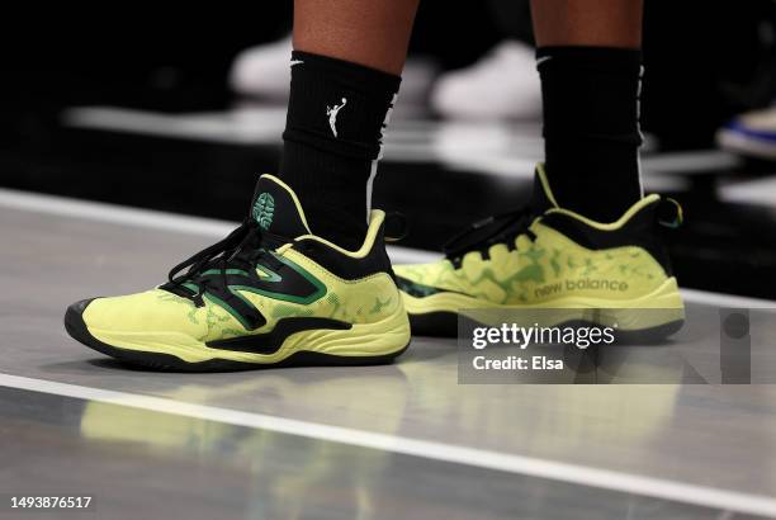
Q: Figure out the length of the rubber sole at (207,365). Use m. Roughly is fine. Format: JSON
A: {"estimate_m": 0.3}
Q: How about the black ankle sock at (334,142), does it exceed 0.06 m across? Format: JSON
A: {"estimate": true}
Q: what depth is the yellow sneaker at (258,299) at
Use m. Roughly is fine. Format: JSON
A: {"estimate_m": 2.1}
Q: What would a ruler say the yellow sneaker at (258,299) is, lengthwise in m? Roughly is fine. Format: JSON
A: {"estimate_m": 0.3}
